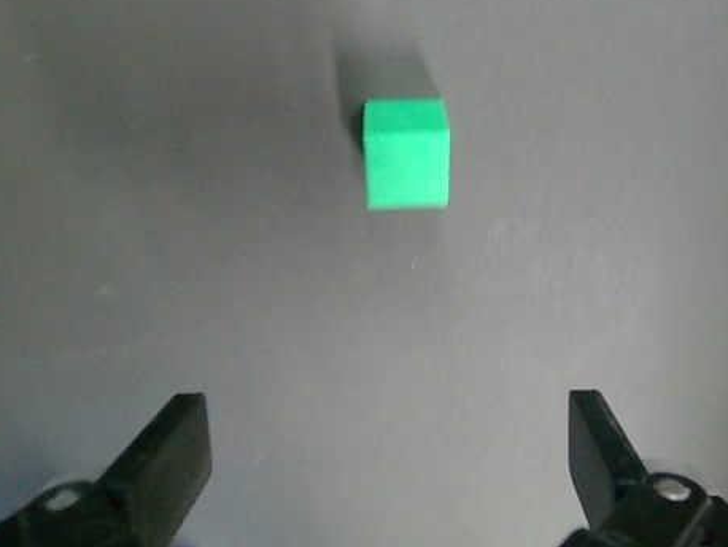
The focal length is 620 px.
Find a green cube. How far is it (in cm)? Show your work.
Position in the image: (404, 129)
Edge pixels: (407, 99), (407, 207)
Size in pixels = 207 - 99 = 108 px
Physical size ~ 4.9 cm
Depth = focal length * physical size / size in pixels = 620 * 4.9 / 108 = 28.1 cm
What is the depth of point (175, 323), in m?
0.34
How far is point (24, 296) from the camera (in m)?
0.32
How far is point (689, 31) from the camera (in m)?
0.28
